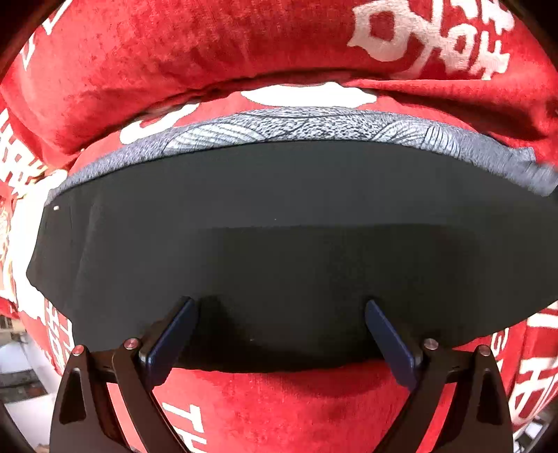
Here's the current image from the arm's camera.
What distance separates the black pants near (279, 227) from the camera? Answer: 12.7 cm or so.
Taking depth into account, what's the distance between the black pants near (279, 227) and point (451, 225)? Answer: Approximately 11.8 cm.
If I'm looking through this camera, how far away is point (218, 233)? Answer: Around 13.1 cm.
